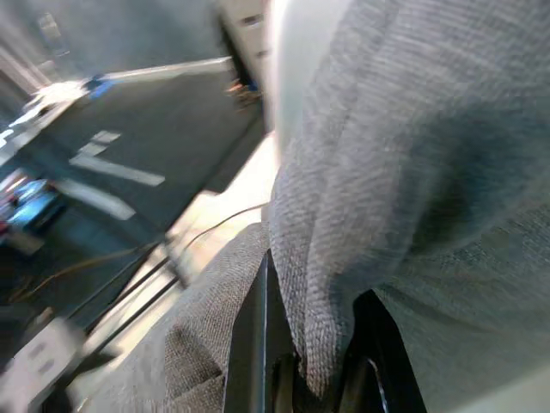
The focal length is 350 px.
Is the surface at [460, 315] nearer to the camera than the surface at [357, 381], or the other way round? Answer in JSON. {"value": "surface at [357, 381]"}
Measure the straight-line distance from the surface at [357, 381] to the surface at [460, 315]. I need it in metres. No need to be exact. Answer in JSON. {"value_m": 0.05}
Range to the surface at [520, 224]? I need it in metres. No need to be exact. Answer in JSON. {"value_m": 0.08}
